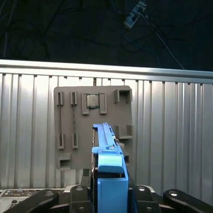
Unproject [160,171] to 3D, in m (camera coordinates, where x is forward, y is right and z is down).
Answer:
(0.500, 0.153, 0.184)

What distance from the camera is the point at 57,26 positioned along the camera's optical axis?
1.28 m

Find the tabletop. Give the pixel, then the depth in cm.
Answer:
[8, 129], 43.8 cm

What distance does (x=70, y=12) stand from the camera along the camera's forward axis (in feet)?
4.24

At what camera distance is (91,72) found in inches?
18.96

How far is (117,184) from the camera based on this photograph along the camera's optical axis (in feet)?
0.38

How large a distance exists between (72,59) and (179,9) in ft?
3.10

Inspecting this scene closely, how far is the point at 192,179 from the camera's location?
20.22 inches

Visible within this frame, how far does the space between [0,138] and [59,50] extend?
98.4 centimetres

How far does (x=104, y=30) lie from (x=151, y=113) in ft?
3.39

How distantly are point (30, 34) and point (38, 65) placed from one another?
0.98 m

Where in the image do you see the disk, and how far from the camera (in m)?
(105, 142), 0.156 m

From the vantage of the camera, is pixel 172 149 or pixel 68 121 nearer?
pixel 68 121

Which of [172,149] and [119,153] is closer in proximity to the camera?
[119,153]

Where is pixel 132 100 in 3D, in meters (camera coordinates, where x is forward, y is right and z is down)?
(0.497, 0.072, -0.015)

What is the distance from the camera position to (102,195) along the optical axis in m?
0.11

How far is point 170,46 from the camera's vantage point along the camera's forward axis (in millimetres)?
1427

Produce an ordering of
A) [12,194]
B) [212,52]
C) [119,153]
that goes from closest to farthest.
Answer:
[119,153]
[12,194]
[212,52]

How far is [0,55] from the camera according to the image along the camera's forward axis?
3.997ft

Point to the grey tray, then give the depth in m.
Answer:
[83,133], 0.462 m
